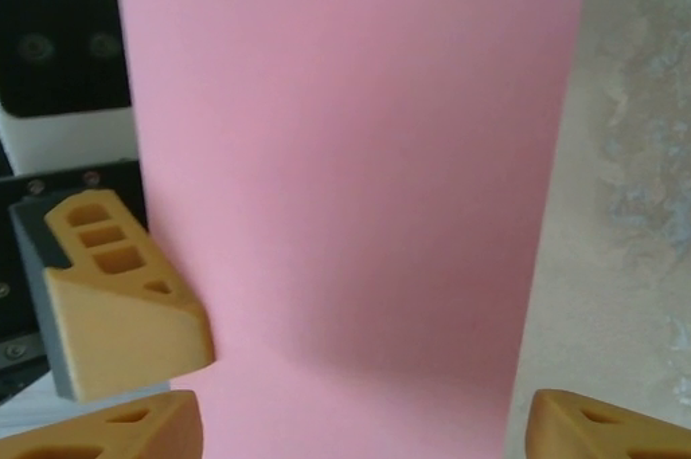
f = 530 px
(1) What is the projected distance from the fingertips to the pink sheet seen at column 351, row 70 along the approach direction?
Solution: About 17 mm.
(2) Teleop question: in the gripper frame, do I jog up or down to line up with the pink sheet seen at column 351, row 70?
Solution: Up.
